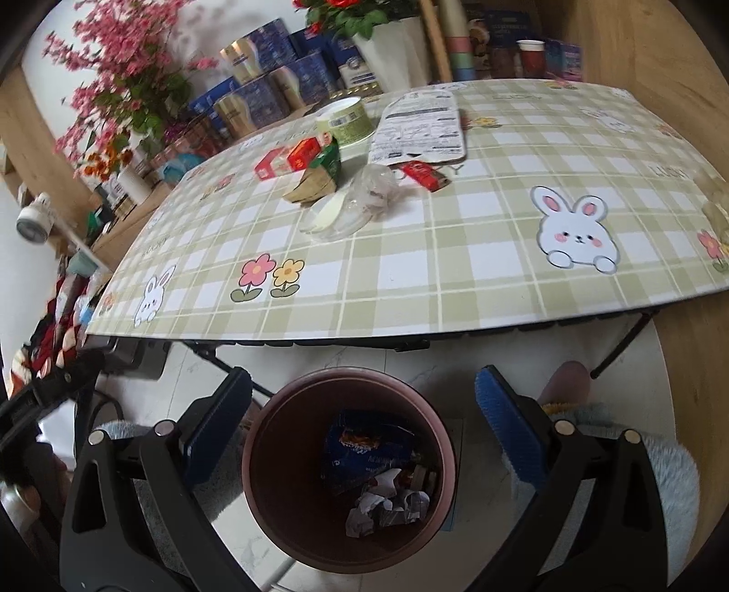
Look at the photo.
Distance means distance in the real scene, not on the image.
Measure how far point (179, 128) and point (537, 384) are from each other.
Answer: 1.453 m
Looking at this photo, what's the depth of point (179, 128)?
Answer: 0.794 m
Between point (603, 270) and point (357, 410), what's the distance?
Answer: 0.377 m
Say the depth of point (357, 410).
Answer: 0.410 m
